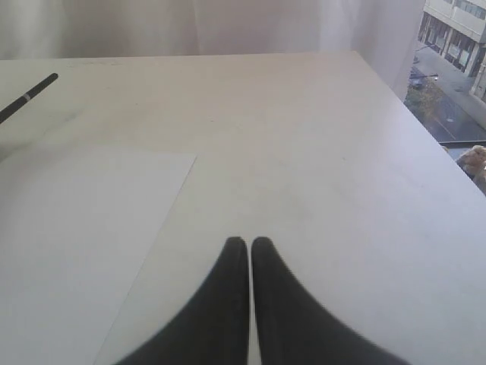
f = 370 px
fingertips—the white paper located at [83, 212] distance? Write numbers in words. twenty-eight centimetres
